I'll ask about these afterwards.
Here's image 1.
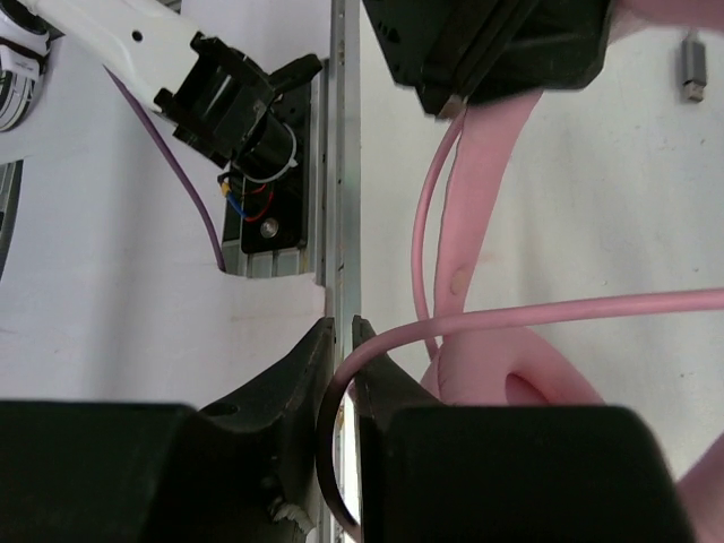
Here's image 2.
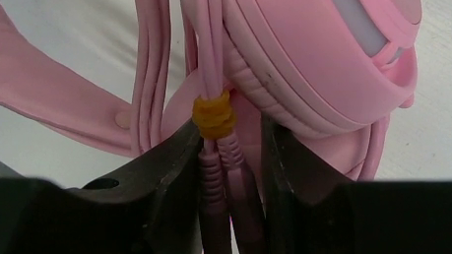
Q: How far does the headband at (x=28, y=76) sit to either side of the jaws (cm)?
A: 10.3 centimetres to the left.
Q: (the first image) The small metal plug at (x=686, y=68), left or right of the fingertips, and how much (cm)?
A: 23.9 centimetres to the right.
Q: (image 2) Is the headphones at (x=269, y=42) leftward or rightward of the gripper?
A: Right.
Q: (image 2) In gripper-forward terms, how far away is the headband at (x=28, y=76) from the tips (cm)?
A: 3.3 centimetres.
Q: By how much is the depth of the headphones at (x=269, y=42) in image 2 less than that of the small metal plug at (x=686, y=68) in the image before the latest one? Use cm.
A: 21.4 centimetres.
